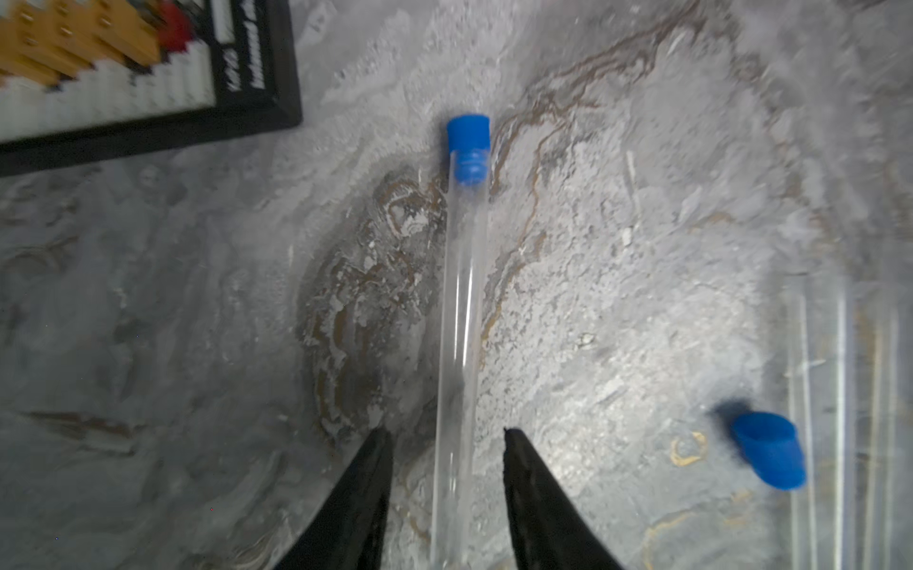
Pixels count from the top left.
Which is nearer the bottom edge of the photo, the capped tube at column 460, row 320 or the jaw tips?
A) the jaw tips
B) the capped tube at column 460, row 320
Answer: A
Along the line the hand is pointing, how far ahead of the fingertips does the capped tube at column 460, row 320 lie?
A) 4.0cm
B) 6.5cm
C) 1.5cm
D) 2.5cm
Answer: A
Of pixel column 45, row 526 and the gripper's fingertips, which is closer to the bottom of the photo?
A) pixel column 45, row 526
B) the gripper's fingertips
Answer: A
